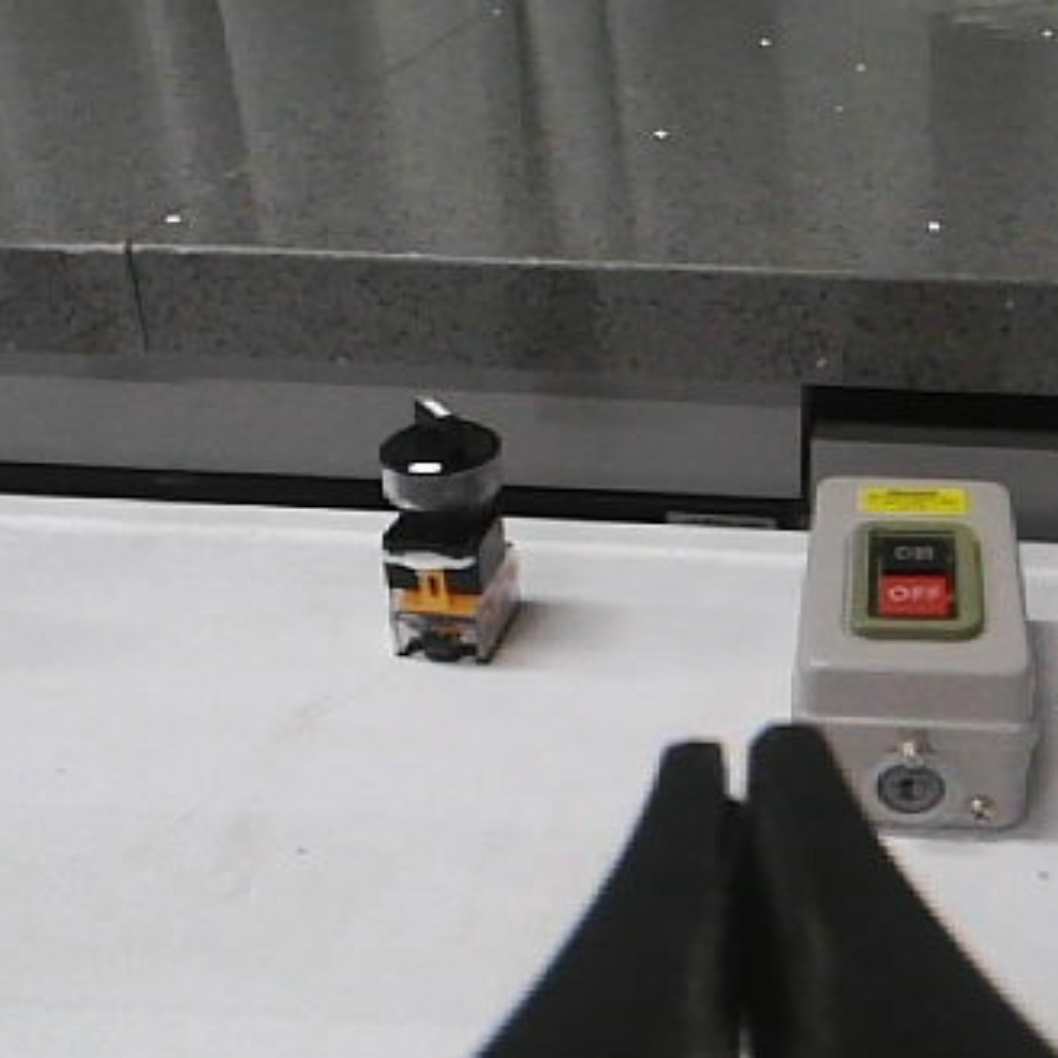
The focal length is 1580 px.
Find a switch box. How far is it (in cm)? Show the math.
Position in the image: (914, 651)
Edges: (799, 654), (1030, 654)
Apparent size = 1030 − 799 = 231 px
Real size ≈ 5.6 cm
Distance = focal length × real size / apparent size = 1580 × 5.6 / 231 = 38.3 cm
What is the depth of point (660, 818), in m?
0.098
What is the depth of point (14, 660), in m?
0.474
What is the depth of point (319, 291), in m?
0.518
